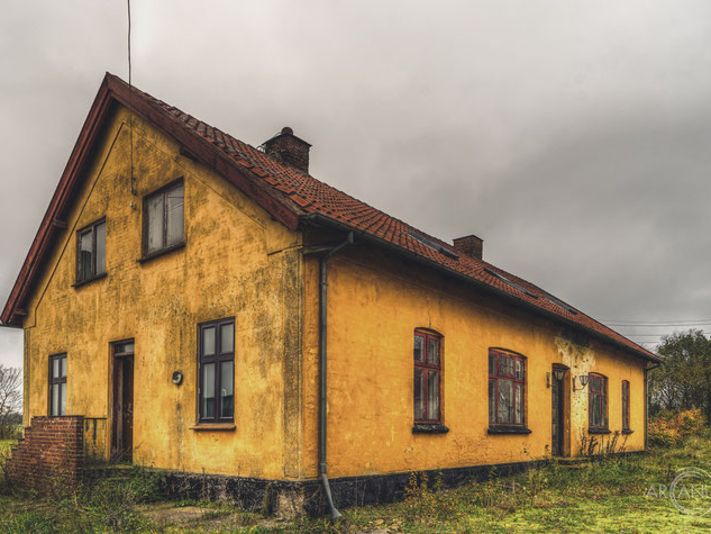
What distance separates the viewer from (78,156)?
12706 mm

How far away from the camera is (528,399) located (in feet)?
42.8

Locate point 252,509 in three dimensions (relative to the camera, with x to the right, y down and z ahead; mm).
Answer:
(-1365, 3201, 7920)

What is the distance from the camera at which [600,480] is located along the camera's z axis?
11.7 m

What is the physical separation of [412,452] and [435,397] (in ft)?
4.15

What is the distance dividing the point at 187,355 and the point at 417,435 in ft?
12.7

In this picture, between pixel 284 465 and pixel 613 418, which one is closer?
pixel 284 465

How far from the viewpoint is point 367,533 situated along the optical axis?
22.8 ft

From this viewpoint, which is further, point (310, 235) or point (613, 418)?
point (613, 418)

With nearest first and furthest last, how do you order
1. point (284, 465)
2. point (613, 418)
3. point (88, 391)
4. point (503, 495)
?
point (284, 465)
point (503, 495)
point (88, 391)
point (613, 418)

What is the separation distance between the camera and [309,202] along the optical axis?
8152 millimetres

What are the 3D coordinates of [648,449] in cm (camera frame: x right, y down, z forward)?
(991, 615, 2060)

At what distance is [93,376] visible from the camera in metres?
11.7

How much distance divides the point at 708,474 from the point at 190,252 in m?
12.3

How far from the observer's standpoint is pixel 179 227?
33.5ft

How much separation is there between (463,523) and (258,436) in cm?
287

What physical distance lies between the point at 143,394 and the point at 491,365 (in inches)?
261

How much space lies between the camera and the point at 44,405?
13168 mm

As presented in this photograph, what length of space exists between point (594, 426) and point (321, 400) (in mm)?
11483

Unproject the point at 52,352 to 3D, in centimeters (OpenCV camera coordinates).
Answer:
(-669, 188, 1314)

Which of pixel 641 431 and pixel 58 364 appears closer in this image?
pixel 58 364

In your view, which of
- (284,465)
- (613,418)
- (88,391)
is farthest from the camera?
(613,418)

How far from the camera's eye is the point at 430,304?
34.0 feet
